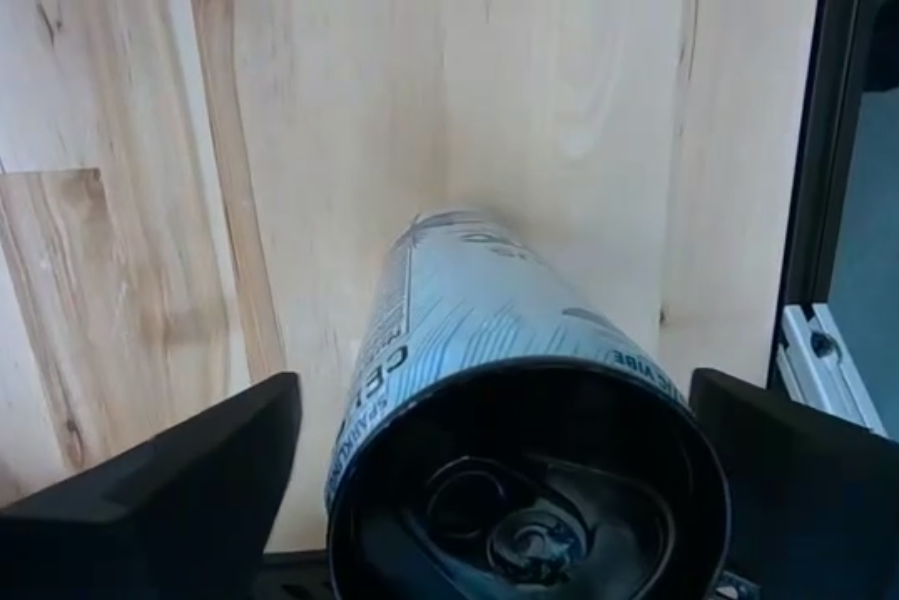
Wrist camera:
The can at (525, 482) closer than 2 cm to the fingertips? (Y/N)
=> N.
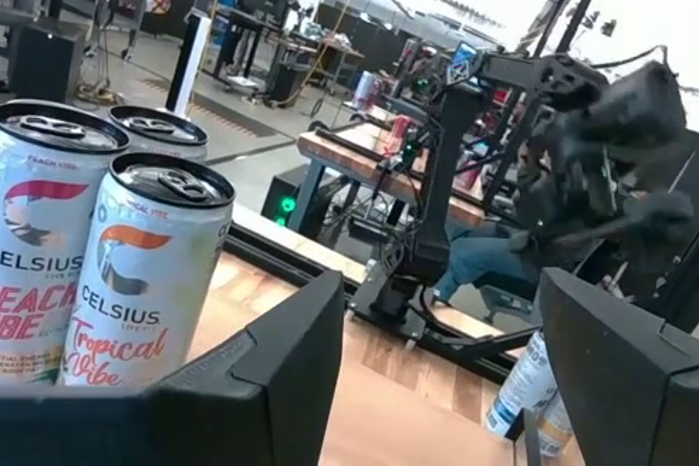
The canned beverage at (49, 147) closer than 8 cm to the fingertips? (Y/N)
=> N.
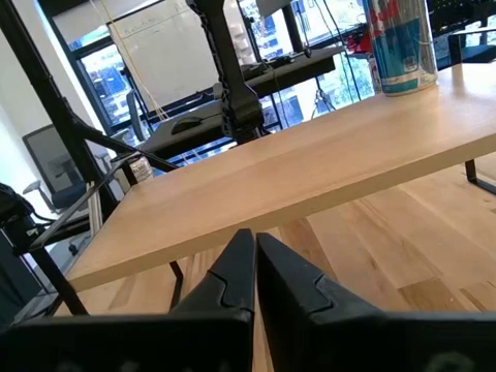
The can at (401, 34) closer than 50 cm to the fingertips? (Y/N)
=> Y.
